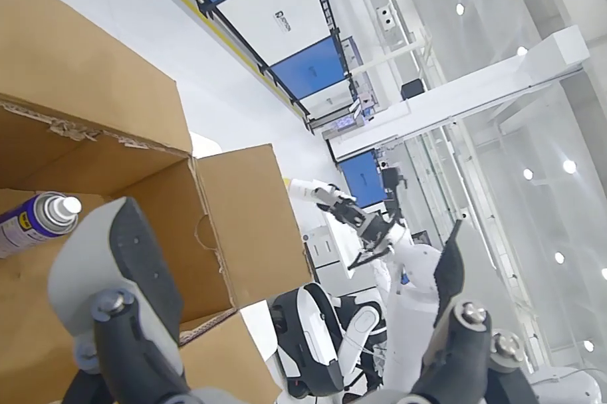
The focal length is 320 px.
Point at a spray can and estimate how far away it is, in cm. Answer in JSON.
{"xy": [24, 226], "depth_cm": 28.9}
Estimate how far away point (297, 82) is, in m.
4.649
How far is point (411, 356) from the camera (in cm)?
54.6
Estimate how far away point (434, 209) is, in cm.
699.8
